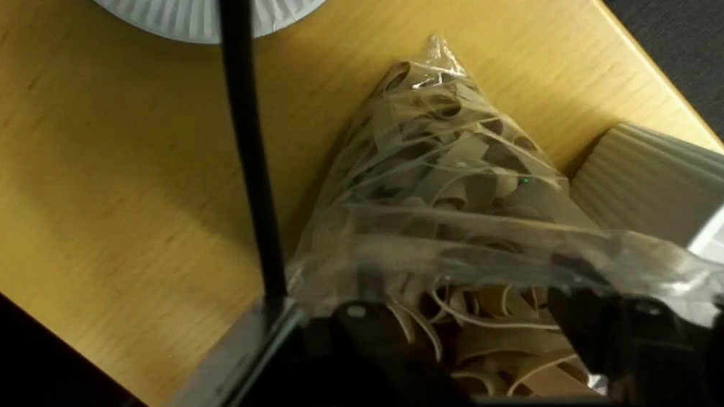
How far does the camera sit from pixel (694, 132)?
It's 13.5in away.
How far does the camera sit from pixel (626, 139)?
It's 12.4in away.
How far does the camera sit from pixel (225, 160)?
It's 15.2in away.
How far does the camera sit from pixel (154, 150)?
It's 15.4in away.
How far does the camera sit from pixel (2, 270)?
It's 17.1in away.
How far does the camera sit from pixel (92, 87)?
It's 15.0in away.
